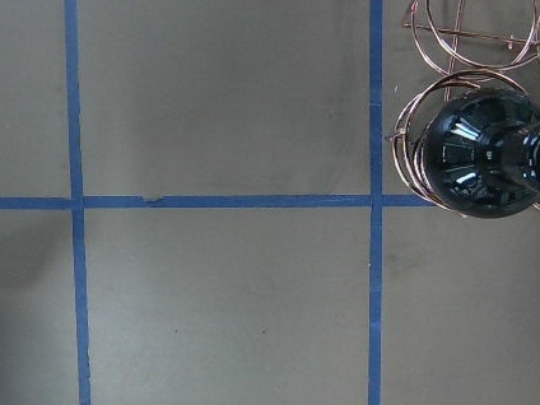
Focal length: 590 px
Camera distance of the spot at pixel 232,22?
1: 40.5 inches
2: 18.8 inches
2
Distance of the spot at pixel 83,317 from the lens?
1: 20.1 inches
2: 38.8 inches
1
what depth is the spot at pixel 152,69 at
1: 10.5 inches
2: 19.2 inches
2
